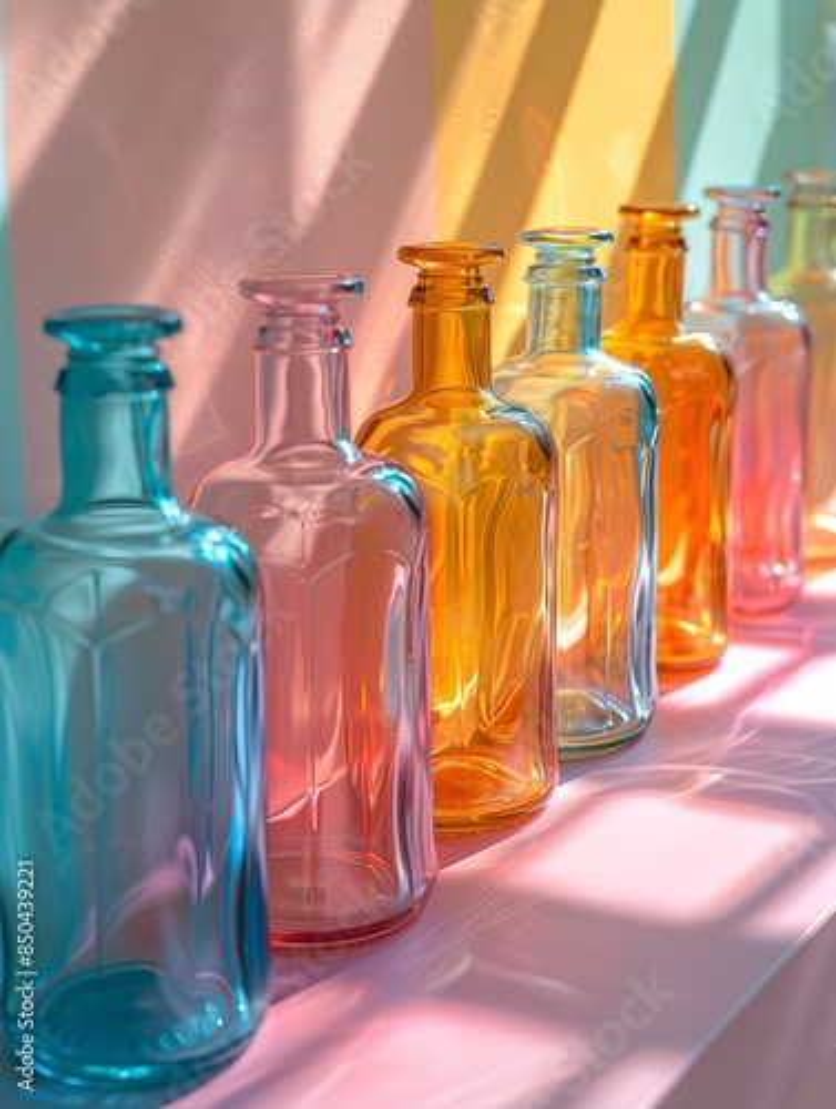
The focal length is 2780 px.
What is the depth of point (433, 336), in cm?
90.2
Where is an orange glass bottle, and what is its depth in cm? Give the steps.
Position in the image: (477, 548)
Edges: (451, 242), (504, 823)
Span in the image = sqrt((504 - 451)^2 + (823 - 242)^2) = 583 px
Physical span: about 19.5 cm
Distance = focal length * physical span / span in the image = 2780 * 19.5 / 583 = 93.0 cm
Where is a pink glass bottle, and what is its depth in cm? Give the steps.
Position in the image: (335, 635)
Edges: (302, 276), (362, 934)
Span in the image = sqrt((362 - 302)^2 + (934 - 276)^2) = 661 px
Physical span: about 20.2 cm
Distance = focal length * physical span / span in the image = 2780 * 20.2 / 661 = 85.0 cm
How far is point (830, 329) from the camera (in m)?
1.224
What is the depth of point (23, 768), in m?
0.770
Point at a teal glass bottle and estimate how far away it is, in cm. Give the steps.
Position in the image: (593, 495)
Edges: (566, 229), (615, 748)
Span in the image = sqrt((615 - 566)^2 + (748 - 229)^2) = 521 px
Physical span: about 18.9 cm
Distance = focal length * physical span / span in the image = 2780 * 18.9 / 521 = 100.8 cm
